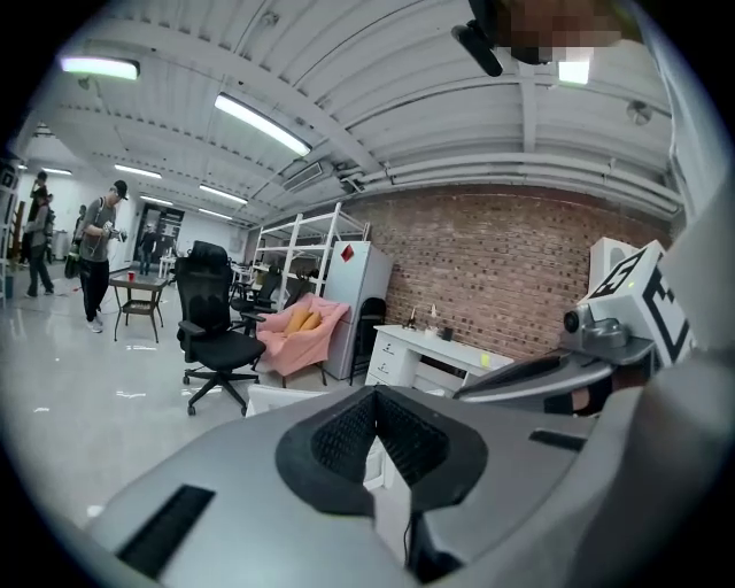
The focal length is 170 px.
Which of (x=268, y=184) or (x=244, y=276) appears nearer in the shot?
(x=268, y=184)

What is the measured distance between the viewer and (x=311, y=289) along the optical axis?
2.146 metres

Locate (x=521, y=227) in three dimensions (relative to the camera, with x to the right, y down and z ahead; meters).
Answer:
(1.514, -0.679, 1.332)

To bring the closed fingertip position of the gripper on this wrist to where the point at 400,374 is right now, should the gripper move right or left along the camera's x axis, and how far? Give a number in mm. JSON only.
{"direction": "right", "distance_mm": 253}

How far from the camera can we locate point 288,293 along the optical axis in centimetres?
266.2

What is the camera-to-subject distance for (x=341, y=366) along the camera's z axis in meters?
1.739

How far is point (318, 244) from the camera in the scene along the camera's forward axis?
3.204 m

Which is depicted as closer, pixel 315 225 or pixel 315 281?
pixel 315 281

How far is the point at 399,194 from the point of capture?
2.276 metres

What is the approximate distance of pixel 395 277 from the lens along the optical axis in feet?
7.107

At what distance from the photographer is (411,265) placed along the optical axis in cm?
205.2

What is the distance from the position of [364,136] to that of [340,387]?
3002 mm

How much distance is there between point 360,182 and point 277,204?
355.1 centimetres

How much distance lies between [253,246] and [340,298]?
5.021 metres

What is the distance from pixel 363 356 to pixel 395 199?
2.170 metres

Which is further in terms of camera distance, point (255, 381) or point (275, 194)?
point (275, 194)

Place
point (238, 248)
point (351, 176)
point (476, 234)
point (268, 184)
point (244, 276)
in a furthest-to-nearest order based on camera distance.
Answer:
1. point (238, 248)
2. point (244, 276)
3. point (268, 184)
4. point (351, 176)
5. point (476, 234)

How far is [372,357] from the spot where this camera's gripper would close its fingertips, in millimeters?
1573

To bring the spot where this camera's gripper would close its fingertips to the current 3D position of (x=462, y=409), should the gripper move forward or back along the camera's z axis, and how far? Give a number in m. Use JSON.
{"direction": "back", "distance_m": 0.041}

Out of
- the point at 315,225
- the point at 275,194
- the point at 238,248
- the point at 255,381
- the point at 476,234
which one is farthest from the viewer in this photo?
the point at 238,248

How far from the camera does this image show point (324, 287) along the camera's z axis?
2.038 meters

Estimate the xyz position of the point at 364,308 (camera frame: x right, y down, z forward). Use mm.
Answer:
(-55, 129, 1776)

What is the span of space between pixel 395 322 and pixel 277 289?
79.31 inches

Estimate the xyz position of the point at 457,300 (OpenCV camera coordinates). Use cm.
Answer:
(91.1, 4.6, 168.9)

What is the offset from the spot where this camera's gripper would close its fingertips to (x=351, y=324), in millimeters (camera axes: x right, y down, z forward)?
(-190, 236, 1621)

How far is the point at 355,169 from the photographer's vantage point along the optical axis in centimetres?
221.1

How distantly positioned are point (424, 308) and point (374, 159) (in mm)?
2216
